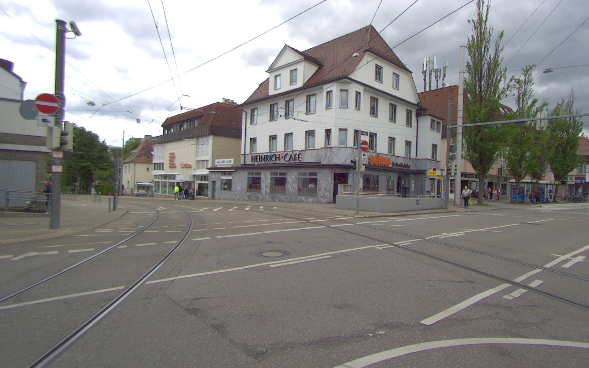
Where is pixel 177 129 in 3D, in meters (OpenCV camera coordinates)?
(-16.82, -7.54, 47.82)

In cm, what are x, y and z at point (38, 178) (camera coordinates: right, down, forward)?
(-1307, -29, 1708)

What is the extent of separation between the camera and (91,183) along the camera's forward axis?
78.3 metres

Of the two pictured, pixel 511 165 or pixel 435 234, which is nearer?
pixel 435 234

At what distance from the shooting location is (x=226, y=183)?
4235 centimetres

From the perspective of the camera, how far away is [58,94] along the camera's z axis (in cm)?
1001

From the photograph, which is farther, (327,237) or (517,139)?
(517,139)

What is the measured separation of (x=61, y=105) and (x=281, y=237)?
307 inches

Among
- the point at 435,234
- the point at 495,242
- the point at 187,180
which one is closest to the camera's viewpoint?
the point at 495,242

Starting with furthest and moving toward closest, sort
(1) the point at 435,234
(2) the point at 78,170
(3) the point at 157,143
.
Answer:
(2) the point at 78,170 > (3) the point at 157,143 > (1) the point at 435,234

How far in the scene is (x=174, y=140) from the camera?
49380 mm

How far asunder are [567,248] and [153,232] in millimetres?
10417

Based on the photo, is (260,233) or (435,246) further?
(260,233)

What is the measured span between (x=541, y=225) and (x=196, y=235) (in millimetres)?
12071

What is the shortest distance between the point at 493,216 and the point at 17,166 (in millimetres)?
23145

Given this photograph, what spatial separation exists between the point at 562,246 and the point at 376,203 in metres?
11.2

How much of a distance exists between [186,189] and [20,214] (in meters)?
33.3

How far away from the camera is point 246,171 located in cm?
3496

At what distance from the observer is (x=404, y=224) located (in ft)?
37.3

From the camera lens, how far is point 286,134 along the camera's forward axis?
102 feet

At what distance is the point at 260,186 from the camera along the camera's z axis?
3305 cm

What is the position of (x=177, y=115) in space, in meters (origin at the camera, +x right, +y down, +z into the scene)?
(-18.34, -10.45, 52.29)

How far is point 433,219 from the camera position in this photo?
1364cm
